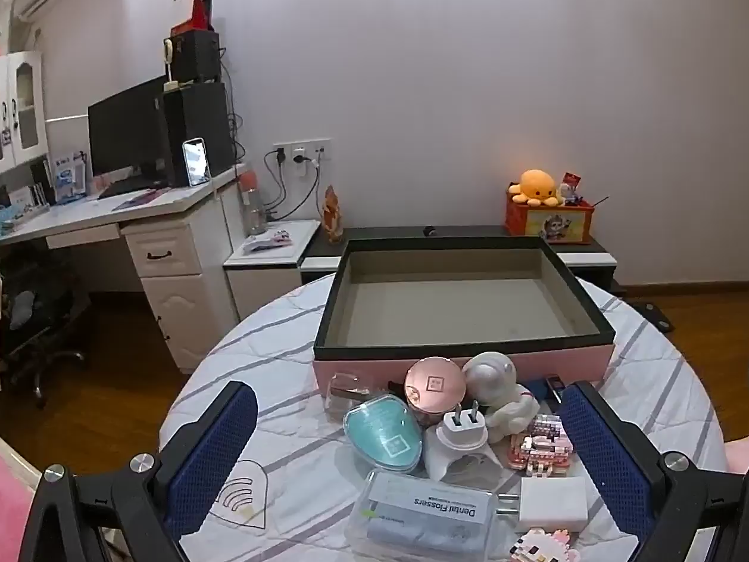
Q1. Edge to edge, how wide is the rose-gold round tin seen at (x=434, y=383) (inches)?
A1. About 1.8 in across.

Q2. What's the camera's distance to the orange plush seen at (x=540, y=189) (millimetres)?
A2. It's about 1291 mm away.

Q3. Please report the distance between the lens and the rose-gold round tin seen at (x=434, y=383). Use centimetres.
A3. 26.3 cm from the camera.

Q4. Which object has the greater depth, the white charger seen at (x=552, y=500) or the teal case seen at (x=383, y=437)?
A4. I'd go with the teal case.

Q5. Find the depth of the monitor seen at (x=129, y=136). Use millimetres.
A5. I'd say 1176 mm.

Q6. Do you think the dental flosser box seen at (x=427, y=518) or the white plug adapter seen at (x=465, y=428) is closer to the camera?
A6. Pretty sure it's the dental flosser box.

